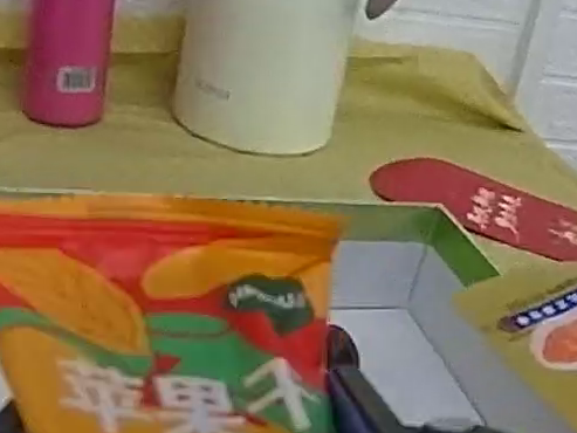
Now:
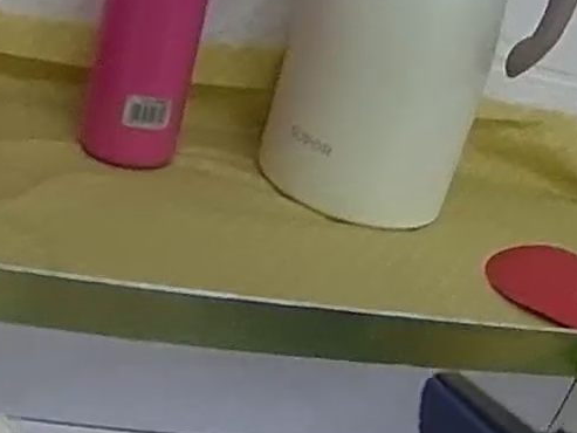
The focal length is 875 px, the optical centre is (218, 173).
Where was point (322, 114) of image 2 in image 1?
[219, 65]
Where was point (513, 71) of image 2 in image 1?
[372, 15]
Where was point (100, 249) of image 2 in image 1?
[49, 189]
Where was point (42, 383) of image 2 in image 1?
hidden
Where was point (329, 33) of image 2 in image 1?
out of view
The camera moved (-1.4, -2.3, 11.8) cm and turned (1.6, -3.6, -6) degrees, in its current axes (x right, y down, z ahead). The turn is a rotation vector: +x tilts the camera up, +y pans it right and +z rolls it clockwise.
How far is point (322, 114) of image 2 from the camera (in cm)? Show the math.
Same point in image 1: (219, 65)
Lens distortion: small
With the camera's turn undone = (219, 65) rotated by (-1.6, 3.6, 6) degrees = (284, 93)
Disparity in x = 284 − 322 = -38 px
Pixels from centre = 284 − 218 = 66 px
Depth = (focal length × move right − pixels from centre × move ahead) ÷ disparity = (875 × (-1.4) − 66 × 11.8) ÷ (-38) = (-1225 − 778.8) ÷ (-38) = -2003.8 ÷ (-38) = 52.7 cm
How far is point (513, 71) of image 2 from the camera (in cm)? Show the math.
Same point in image 1: (372, 15)
Lens distortion: too large to triangulate
Estimated depth ≈ 50.3 cm
